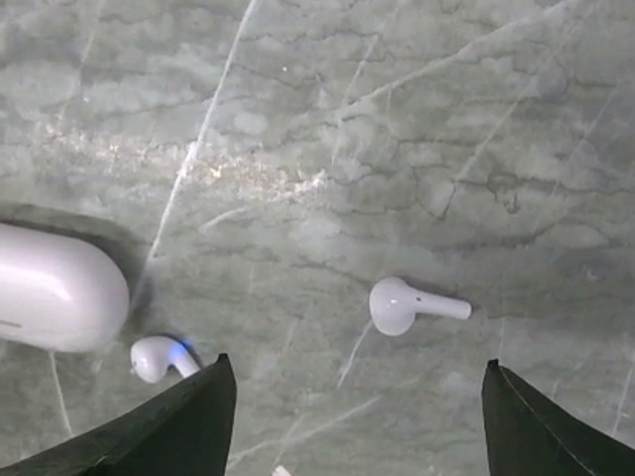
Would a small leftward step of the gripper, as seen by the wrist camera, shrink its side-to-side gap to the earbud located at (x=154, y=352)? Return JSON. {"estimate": "yes"}
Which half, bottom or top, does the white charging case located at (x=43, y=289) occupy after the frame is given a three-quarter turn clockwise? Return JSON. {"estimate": "bottom"}
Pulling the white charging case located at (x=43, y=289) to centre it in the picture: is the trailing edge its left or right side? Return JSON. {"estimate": "left"}
